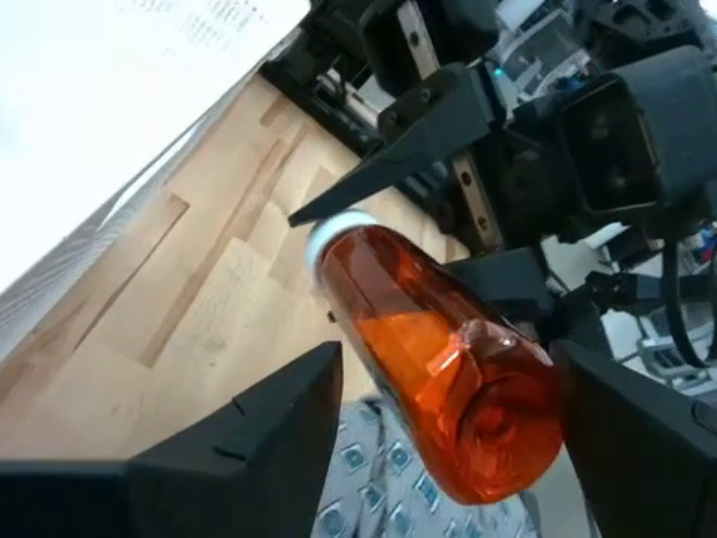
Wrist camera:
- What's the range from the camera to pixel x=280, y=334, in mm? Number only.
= 418
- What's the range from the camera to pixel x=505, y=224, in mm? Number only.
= 190
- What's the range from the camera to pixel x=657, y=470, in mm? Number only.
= 64
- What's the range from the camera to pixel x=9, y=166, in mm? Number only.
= 347
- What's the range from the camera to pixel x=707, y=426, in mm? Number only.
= 62
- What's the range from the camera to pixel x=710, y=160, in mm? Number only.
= 142
